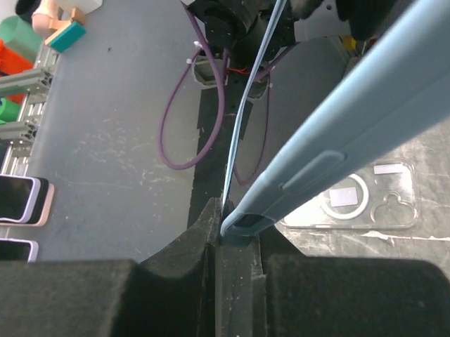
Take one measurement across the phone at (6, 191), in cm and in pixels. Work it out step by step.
True size: about 8.4 cm
Endpoints: (3, 221), (8, 175)
Size in pixels = sqrt((8 - 3)^2 + (221 - 175)^2) = 46 px
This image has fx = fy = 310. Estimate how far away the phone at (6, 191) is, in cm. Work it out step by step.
Depth = focal length * true size / size in pixels = 310 * 8.4 / 46 = 56.6 cm
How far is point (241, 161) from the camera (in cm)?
41.1
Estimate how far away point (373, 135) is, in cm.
5.0
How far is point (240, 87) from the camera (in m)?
0.437
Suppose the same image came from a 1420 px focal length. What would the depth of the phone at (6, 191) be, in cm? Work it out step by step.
Depth = focal length * true size / size in pixels = 1420 * 8.4 / 46 = 259.3 cm
